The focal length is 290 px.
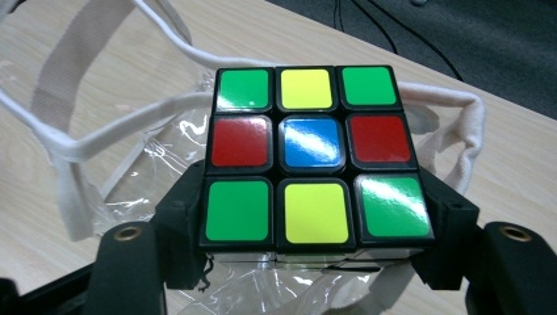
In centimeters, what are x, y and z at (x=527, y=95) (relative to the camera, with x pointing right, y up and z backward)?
(101.4, 25.3, -115.2)

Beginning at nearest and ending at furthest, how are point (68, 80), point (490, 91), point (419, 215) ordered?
point (419, 215) → point (68, 80) → point (490, 91)

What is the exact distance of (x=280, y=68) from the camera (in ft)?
0.25

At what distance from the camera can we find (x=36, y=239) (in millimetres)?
263

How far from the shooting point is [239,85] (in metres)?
0.07

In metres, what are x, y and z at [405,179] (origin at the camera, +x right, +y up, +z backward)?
(0.028, -0.005, -0.063)

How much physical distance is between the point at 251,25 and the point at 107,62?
0.641 ft

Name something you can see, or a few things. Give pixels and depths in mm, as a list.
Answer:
- multicoloured puzzle cube (309,154): 66 mm

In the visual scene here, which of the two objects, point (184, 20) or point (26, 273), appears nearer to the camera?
point (26, 273)

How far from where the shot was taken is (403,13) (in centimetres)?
136.2

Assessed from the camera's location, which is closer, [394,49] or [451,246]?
[451,246]

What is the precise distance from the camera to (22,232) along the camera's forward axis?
0.27 metres

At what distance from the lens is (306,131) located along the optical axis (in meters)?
0.07

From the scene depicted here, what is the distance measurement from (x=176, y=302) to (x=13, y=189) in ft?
0.67

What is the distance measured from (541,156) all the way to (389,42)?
1.13 meters

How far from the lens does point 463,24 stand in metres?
1.33

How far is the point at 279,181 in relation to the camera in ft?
0.21

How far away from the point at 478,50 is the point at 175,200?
157.4 cm
